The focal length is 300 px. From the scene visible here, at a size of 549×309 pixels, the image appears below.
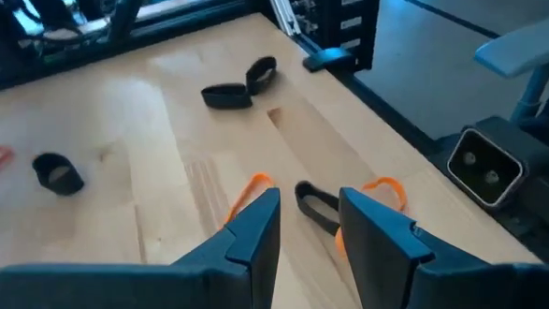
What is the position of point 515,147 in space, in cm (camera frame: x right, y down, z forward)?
(14.5, -0.4, 17.6)

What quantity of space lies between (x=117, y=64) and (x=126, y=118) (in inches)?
5.51

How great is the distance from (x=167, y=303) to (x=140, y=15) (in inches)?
20.96

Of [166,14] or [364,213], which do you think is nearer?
[364,213]

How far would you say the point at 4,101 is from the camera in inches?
15.87

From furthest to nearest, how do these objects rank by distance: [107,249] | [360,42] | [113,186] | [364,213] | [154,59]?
[360,42] → [154,59] → [113,186] → [107,249] → [364,213]

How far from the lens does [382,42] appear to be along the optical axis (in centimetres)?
191.4

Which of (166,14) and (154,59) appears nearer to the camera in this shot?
(154,59)

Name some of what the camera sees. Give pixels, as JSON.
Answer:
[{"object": "black band", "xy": [315, 204]}]

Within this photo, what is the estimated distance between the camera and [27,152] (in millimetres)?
323

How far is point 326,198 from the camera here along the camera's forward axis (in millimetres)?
214

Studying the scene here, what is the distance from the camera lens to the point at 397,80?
1.619 meters

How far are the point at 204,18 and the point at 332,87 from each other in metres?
0.265

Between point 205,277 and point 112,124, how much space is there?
0.350m

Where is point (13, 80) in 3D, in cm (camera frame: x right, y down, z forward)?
(-35.9, -10.2, 42.3)

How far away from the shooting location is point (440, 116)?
1.381 metres

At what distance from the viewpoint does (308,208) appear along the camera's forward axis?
0.218m

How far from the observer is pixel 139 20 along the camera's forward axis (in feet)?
1.525
